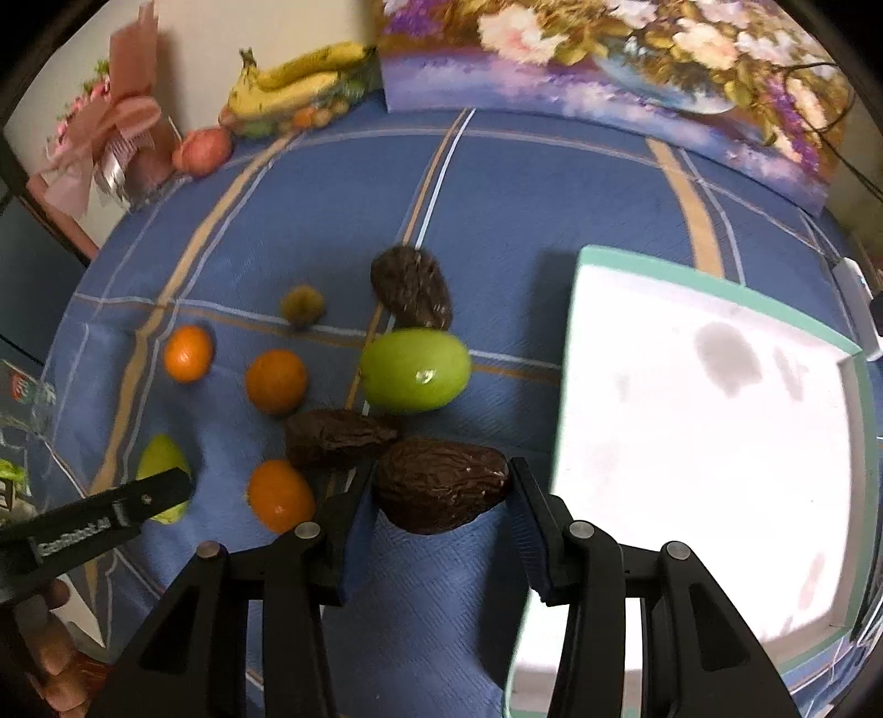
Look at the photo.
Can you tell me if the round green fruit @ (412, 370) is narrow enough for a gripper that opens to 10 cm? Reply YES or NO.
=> YES
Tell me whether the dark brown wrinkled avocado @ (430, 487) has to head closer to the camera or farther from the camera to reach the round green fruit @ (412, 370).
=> farther
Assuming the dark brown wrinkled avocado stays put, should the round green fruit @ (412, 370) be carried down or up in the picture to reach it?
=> down
